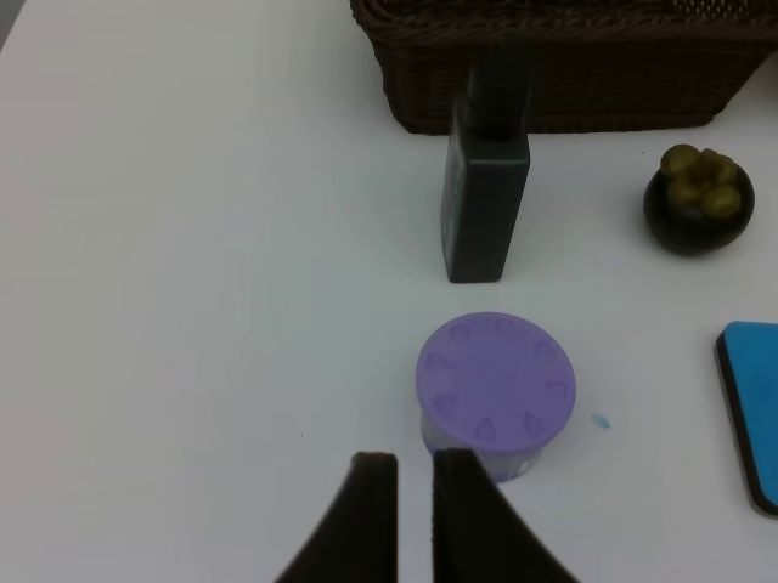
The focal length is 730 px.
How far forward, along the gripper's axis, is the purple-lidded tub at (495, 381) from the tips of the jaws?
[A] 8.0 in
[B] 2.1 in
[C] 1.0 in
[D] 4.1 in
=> A
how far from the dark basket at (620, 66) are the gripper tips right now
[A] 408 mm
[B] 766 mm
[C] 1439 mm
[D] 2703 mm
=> A
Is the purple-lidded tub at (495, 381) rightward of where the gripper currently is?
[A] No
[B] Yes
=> B
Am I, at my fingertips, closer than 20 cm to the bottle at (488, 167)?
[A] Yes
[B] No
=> B
